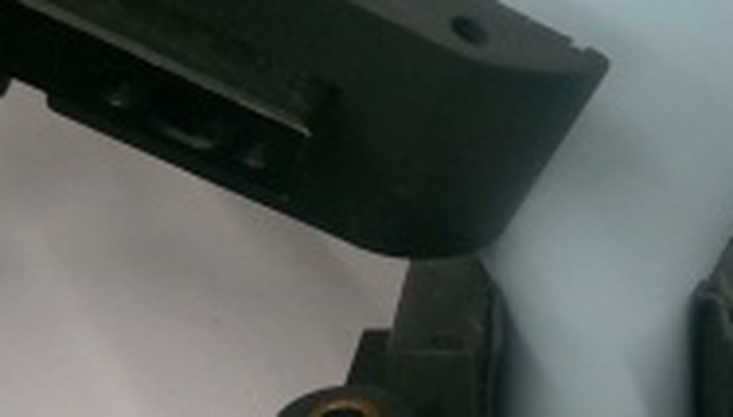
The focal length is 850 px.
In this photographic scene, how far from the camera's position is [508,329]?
0.271 ft

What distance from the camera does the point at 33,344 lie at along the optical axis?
0.635ft

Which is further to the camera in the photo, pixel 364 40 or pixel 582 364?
pixel 582 364

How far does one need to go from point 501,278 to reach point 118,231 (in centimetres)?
13.9

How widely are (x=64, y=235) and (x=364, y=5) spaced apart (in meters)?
0.166

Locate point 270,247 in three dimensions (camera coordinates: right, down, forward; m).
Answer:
(-0.020, 0.009, 0.194)

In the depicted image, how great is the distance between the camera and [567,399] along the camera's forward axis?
80mm

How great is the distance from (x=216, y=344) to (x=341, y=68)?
137 millimetres

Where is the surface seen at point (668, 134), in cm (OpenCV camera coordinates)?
(2.6, -0.6, 7.0)

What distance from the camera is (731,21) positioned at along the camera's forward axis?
2.53 inches

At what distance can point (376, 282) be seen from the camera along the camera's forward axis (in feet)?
0.608

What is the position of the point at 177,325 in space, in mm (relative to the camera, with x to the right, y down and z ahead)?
(-39, 25, 190)

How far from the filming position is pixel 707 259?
7.9 centimetres

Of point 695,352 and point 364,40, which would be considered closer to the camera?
point 364,40

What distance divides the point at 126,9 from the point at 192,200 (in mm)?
145

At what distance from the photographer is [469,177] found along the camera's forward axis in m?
0.062

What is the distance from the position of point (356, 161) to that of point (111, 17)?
1.9cm

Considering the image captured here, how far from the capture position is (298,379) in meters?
0.178

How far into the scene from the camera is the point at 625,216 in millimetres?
75

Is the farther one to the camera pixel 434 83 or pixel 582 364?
pixel 582 364

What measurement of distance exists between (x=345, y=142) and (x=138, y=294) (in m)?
0.143
